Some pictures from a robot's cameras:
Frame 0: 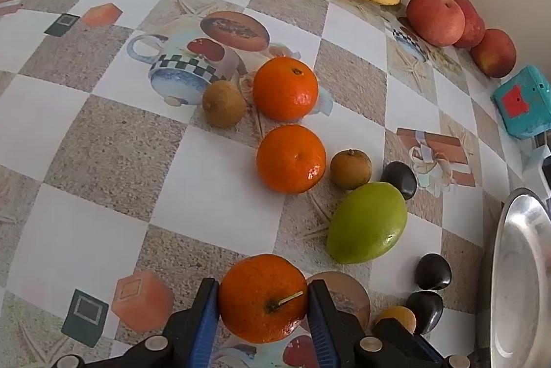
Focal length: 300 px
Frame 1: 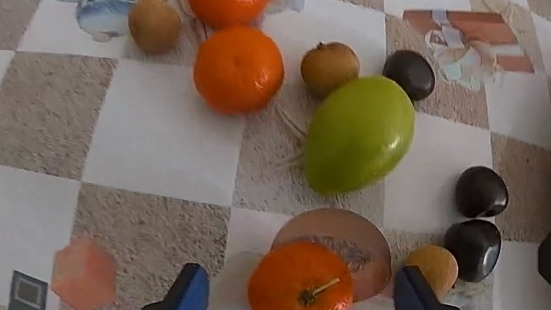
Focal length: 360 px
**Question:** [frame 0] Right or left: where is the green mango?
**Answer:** Right.

